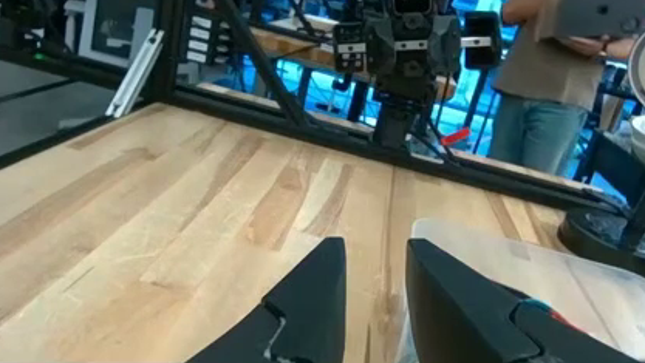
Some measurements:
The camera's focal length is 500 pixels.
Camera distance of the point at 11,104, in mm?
2866 mm
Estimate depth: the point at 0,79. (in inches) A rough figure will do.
117 in
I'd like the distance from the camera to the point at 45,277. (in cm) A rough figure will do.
36 cm
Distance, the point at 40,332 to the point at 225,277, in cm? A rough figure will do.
13 cm
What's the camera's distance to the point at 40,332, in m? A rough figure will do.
0.31 m
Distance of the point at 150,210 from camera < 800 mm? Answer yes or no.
Yes
